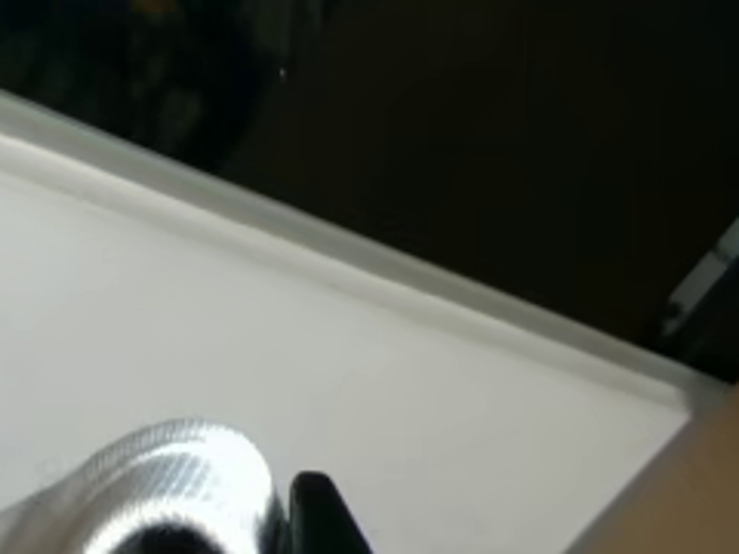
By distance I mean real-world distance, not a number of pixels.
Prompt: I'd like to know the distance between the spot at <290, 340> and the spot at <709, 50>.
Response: ~501 millimeters

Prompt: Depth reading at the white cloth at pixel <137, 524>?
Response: ~84 millimeters

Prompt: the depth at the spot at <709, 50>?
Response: ~958 millimeters

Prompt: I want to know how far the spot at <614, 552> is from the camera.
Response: ~1106 millimeters

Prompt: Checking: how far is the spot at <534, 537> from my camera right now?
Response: ~1099 millimeters

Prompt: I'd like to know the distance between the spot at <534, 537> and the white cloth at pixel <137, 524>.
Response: ~1061 millimeters

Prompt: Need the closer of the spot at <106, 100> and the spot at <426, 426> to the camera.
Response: The spot at <106, 100>

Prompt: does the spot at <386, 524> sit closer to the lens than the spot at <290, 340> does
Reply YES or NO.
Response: NO

